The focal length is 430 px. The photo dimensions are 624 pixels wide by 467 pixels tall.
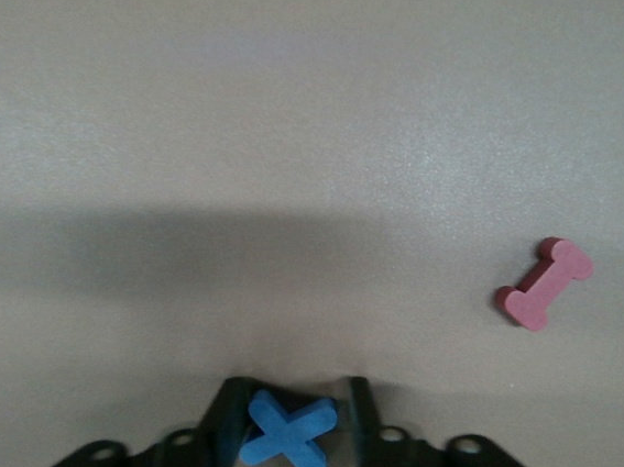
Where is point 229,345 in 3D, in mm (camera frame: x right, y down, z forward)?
(-30, 40, 153)

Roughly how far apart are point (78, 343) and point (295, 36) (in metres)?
0.134

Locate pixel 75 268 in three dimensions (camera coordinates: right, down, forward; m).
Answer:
(-0.085, 0.013, 0.154)

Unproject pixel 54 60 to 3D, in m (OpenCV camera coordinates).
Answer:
(-0.089, -0.060, 0.151)

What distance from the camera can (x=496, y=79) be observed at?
14.5 centimetres

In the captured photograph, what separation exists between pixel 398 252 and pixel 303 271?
34mm

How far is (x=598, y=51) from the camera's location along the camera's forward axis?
0.143 m

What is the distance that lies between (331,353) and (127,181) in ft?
0.311

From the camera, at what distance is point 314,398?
0.502 feet

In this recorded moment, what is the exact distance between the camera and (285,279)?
15.1 cm

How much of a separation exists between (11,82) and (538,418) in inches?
8.76

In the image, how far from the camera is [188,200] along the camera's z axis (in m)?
0.151

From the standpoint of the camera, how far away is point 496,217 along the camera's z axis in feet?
0.483

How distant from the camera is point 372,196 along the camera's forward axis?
14.9cm

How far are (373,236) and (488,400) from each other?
73 mm

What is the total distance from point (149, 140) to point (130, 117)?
1.0cm

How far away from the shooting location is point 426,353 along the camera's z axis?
0.150 meters

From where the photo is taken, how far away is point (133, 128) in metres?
0.151
